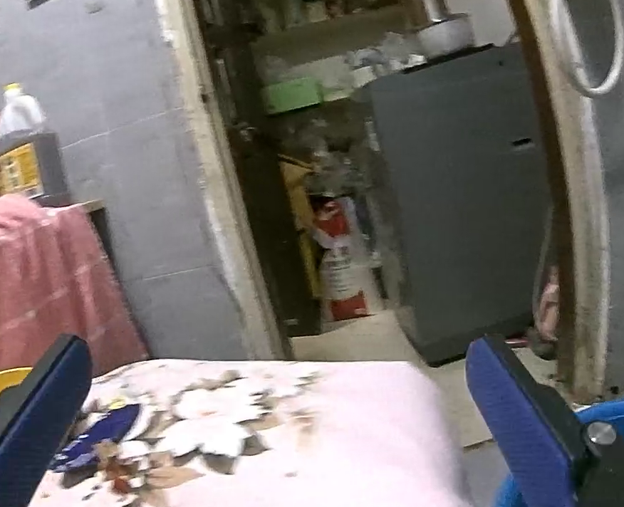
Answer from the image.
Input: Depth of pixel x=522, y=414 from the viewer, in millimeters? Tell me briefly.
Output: Relative to the camera, pixel x=522, y=414 sits at a depth of 85 mm.
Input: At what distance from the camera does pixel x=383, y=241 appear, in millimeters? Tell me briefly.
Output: Pixel x=383, y=241 is at a depth of 1490 mm.
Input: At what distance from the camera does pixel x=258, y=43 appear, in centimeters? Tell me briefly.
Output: From the lens, pixel x=258, y=43 is about 188.4 cm away.
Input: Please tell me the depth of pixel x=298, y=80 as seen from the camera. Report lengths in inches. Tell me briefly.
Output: The distance from the camera to pixel x=298, y=80 is 72.5 in.
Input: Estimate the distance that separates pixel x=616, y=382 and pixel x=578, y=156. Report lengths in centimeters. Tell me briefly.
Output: The vector from pixel x=616, y=382 to pixel x=578, y=156 has a length of 57.3 cm.
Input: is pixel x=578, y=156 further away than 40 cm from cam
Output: Yes
